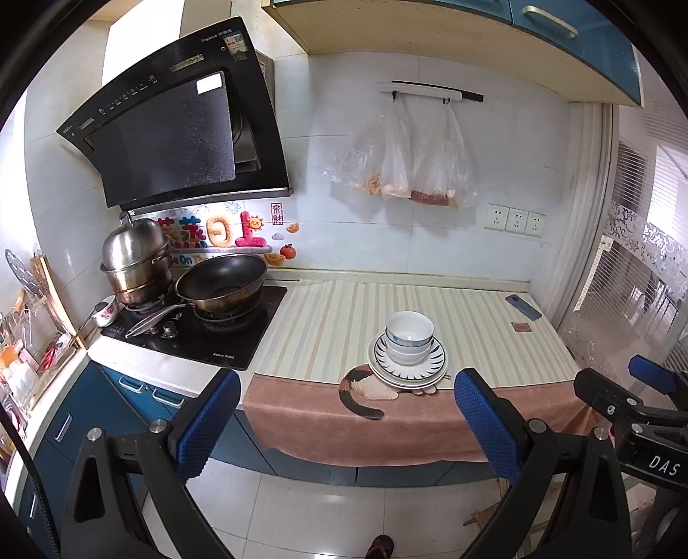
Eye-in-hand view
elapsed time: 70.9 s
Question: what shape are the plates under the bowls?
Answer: the plates are round.

Question: Can you tell how far point <172, 235> is from the camera? No need to be exact. Write numbers in words.
Answer: Thirty-seven inches.

Question: In terms of distance to the camera, which is greater: point <305, 256> or the wok seen at <222, 282>?
Answer: Point <305, 256>.

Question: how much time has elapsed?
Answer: 70.9 seconds have elapsed.

Question: How far off is point <523, 349> from whoever took this picture? No need to be exact. Write numbers in words.
Answer: Twenty-six inches.

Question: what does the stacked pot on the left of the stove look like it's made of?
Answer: it looks like it's made of shiny metal, probably stainless steel.

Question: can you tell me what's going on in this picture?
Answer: it's a kitchen with a pan and a pot on the stove, bowls and plates stacked on a cloth-covered counter, and two robot grippers reaching in from the bottom.

